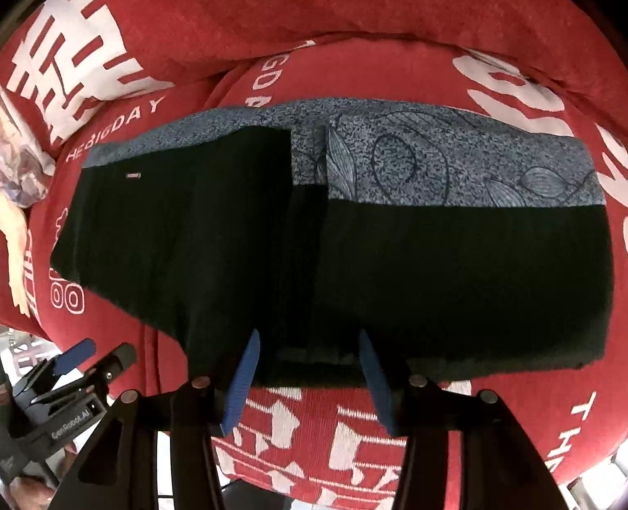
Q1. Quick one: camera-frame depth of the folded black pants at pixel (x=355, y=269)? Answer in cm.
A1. 12.6cm

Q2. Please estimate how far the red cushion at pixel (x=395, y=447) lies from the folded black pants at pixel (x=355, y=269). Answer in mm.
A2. 141mm

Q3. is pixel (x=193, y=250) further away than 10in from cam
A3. nope

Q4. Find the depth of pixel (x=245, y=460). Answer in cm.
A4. 17.6cm

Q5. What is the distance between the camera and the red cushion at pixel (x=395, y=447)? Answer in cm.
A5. 13.9cm

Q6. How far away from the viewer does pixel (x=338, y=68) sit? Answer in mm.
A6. 194mm

